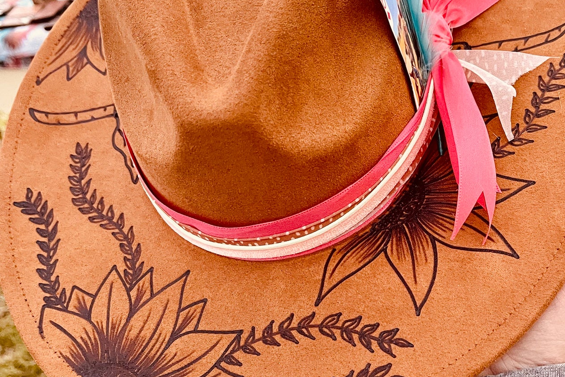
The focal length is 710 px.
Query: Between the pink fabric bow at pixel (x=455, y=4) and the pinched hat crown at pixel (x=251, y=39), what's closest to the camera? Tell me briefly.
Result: The pinched hat crown is the nearer one.
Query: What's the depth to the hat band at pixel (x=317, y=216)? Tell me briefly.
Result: Its depth is about 37.1 cm.
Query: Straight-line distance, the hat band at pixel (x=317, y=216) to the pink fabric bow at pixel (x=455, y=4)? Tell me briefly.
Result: Approximately 17.2 cm.
